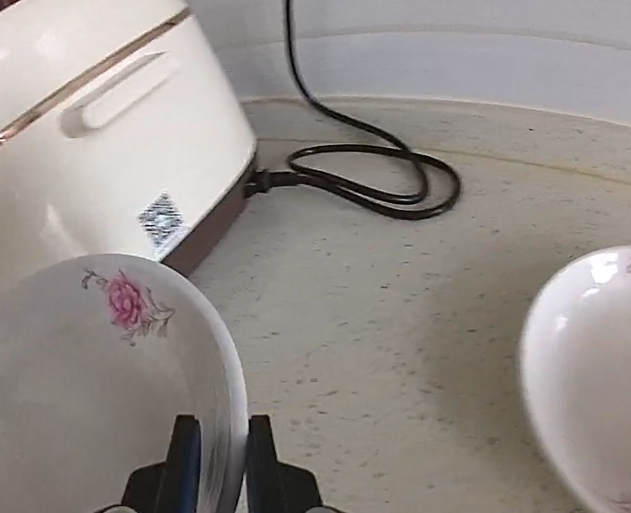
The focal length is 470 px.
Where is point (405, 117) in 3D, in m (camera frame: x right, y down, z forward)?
(0.075, -0.111, 0.358)

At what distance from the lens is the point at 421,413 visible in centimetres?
20.4

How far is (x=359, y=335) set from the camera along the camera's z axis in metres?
0.247

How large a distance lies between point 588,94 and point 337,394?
26.2 cm

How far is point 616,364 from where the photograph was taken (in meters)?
0.190

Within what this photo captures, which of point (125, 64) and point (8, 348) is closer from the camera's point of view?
point (8, 348)

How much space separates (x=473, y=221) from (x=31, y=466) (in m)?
0.275

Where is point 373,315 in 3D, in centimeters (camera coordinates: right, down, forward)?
(3.2, 3.2, 25.5)

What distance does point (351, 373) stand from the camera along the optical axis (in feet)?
0.755

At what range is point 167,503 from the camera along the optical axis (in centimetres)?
7.3

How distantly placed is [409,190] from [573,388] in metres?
0.183

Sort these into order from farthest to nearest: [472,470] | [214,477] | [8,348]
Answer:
[472,470] → [8,348] → [214,477]

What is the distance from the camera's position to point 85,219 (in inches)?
9.04

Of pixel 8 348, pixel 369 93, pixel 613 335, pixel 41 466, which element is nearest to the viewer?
pixel 41 466

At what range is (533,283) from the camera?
241mm

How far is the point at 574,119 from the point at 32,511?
14.69 inches

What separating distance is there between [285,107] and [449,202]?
192mm

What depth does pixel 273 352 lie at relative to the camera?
253 millimetres

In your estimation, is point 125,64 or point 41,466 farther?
point 125,64

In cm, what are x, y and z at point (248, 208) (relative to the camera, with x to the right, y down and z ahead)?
(-5.2, -3.8, 36.8)

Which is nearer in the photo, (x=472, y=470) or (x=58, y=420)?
(x=58, y=420)

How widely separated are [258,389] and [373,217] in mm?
144

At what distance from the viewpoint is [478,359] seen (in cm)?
21.7
